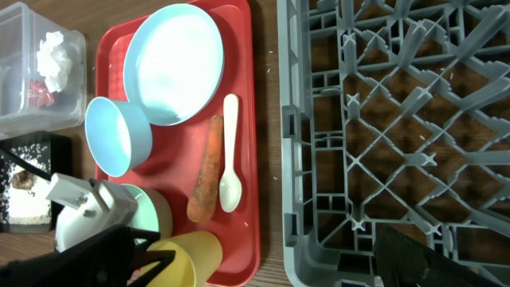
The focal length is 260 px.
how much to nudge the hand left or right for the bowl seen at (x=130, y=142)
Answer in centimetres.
16.7 centimetres to the left
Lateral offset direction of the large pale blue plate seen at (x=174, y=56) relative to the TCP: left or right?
left
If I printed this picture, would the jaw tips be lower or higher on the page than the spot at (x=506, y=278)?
higher
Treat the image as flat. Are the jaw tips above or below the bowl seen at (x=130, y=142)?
below
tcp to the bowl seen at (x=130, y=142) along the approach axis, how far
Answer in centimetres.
~24.3 centimetres
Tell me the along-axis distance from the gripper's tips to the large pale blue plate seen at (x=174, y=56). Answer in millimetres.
~349 millimetres
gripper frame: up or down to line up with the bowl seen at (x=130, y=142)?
down
